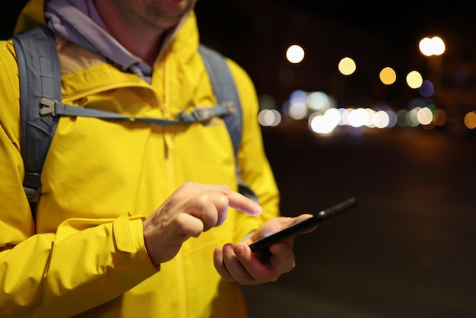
From the look of it, the smartphone is 96.9cm from the camera.
The gray backpack strap at (30,104) sits 101.3cm from the camera.
Measured from the camera, point (55,160) is 102.7cm away.
